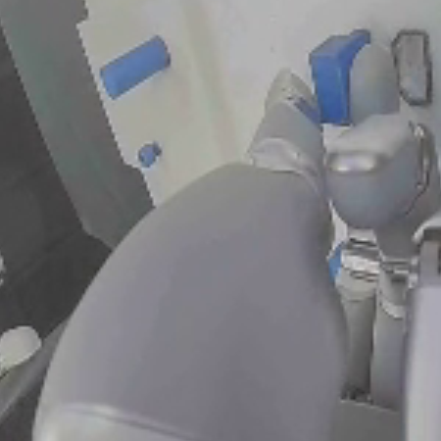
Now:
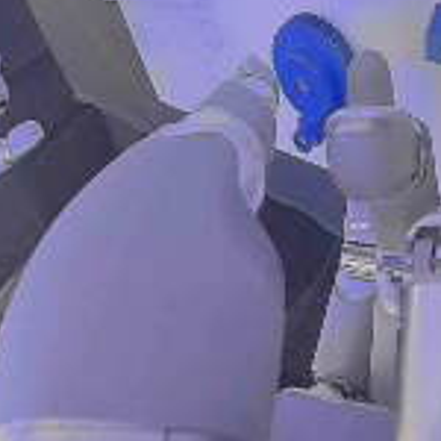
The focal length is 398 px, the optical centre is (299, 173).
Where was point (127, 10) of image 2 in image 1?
[152, 185]
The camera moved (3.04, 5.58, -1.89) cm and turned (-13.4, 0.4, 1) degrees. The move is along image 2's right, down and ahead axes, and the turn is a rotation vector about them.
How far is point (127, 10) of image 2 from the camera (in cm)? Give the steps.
Match in image 1: (152, 185)
Lens distortion: too large to triangulate
Depth by eye: about 35.5 cm
